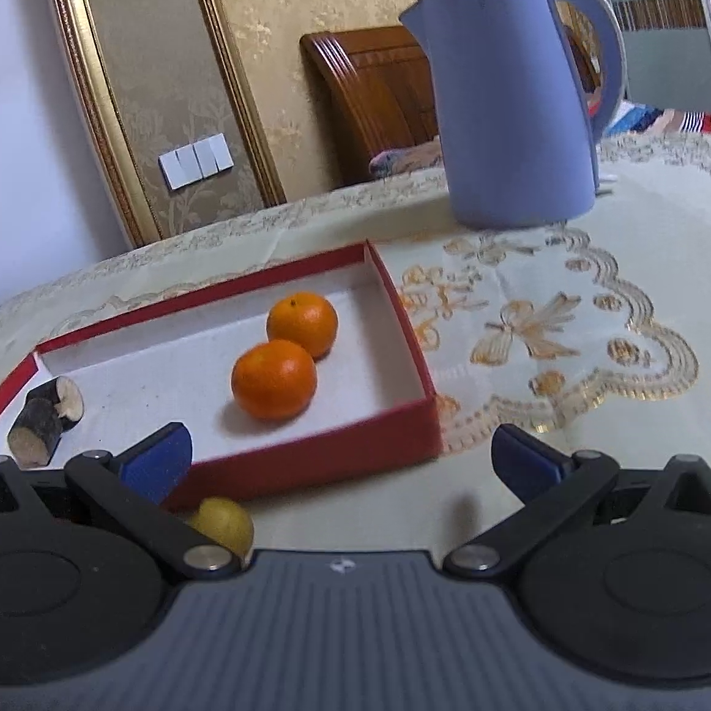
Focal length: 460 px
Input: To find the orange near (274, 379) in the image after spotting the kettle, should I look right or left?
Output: left
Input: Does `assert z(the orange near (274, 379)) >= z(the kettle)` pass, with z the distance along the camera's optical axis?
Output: no
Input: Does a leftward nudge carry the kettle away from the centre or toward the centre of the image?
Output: toward the centre
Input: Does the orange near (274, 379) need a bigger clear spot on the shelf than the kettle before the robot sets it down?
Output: no
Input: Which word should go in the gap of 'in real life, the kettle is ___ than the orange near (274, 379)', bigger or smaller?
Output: bigger
